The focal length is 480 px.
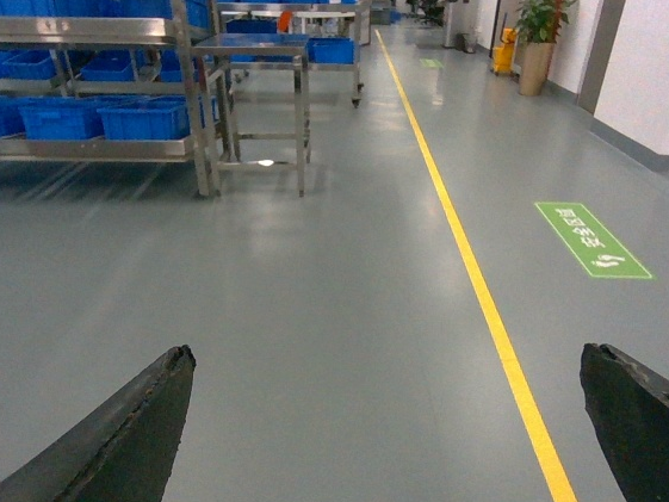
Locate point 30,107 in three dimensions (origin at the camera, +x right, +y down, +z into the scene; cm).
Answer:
(-146.5, -69.1, 233.1)

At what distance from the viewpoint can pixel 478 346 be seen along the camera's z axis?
5.207 feet

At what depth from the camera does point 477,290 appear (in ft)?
6.143

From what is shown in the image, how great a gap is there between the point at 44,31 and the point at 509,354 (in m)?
2.310

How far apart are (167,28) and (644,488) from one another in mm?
2419

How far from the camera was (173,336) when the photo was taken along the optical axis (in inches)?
64.22

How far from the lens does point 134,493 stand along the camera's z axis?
0.076m

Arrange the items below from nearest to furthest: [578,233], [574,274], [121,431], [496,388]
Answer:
1. [121,431]
2. [496,388]
3. [574,274]
4. [578,233]

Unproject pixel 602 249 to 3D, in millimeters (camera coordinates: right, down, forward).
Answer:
(1223, -5, 2160)

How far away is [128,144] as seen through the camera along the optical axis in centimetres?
234.2

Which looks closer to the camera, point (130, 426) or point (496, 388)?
point (130, 426)

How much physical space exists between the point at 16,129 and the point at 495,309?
250.3 centimetres

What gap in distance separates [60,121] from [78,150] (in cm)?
16.5

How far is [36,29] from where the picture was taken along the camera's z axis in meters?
2.100

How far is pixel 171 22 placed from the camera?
7.092ft

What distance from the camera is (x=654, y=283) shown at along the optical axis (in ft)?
6.298

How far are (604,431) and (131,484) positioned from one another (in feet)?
0.281

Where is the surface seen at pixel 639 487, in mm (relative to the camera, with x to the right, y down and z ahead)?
(53, 41, 82)

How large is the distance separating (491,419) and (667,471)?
1377mm

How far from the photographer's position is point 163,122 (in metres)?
2.306

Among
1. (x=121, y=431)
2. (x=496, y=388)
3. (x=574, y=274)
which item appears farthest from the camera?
(x=574, y=274)
